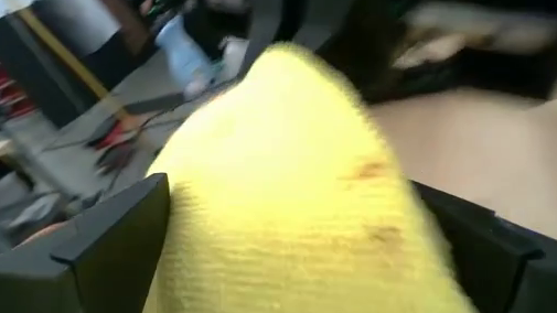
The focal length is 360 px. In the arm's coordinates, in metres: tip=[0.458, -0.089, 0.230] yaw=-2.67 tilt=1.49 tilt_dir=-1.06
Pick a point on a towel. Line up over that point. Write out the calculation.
Towel: at (300, 201)
Where the gripper would land: (280, 190)
Error right in the image ≈ 0.007 m
Error up in the image ≈ -0.021 m
Image right, in the arm's axes = (cos(yaw), sin(yaw)) = (cos(-2.67), sin(-2.67)) = (-0.891, -0.454)
Image up, in the arm's axes = (-sin(yaw), cos(yaw)) = (0.454, -0.891)
Move = error right × image right + error up × image up = 0.007 × (-0.891, -0.454) + (-0.021) × (0.454, -0.891) = (-0.016, 0.016) m
Goal = tip + move = (0.458, -0.089) + (-0.016, 0.016) = (0.442, -0.073) m
Distance to move = √((-0.016)² + 0.016²) = 0.023 m
Lined up to begin with (within 0.02 m)? 0.023 ≥ 0.02, so no
